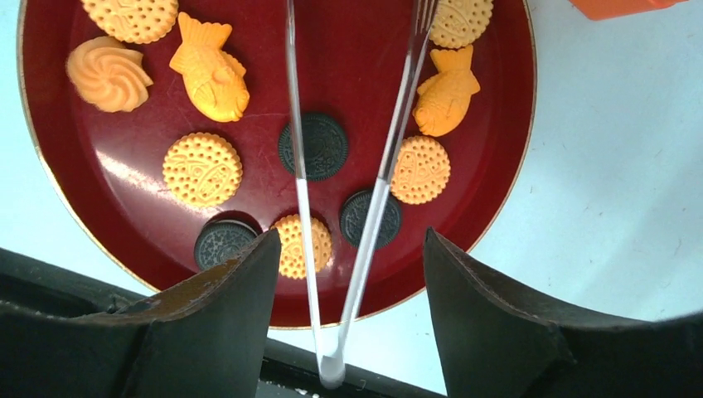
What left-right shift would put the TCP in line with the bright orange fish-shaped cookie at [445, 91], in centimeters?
right: 6.1 cm
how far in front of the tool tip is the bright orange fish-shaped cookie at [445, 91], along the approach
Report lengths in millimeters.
~118 mm
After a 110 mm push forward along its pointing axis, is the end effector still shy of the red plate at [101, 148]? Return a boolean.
false
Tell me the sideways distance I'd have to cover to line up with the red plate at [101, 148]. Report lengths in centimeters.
left: 15.6 cm
